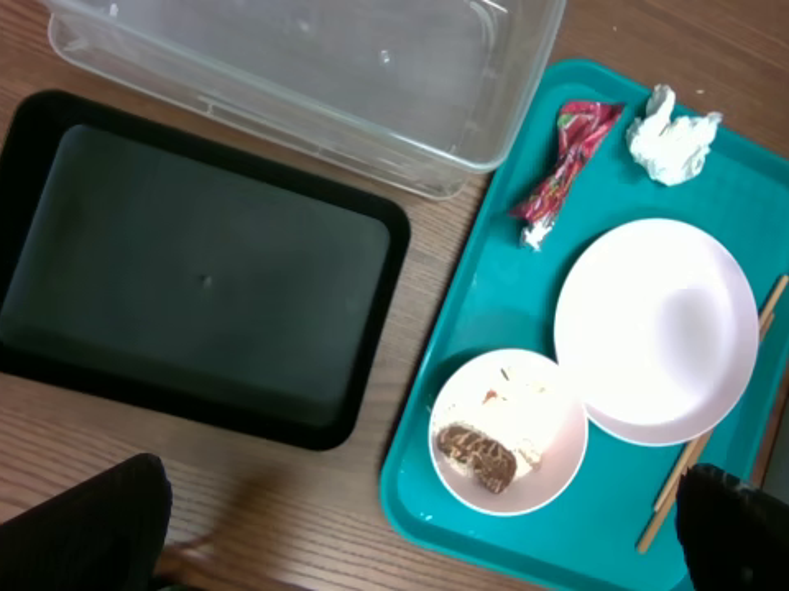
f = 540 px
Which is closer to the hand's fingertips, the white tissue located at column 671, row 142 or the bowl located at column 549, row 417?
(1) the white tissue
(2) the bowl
2
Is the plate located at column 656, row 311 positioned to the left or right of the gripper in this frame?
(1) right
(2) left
1
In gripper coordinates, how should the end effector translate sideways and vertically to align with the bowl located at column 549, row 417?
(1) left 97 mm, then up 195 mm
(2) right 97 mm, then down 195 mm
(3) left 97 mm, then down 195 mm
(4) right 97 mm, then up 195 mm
2
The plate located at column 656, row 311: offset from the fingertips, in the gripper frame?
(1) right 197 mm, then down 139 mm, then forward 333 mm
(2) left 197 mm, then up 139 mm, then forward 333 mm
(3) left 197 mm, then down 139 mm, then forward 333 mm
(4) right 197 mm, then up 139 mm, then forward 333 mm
1
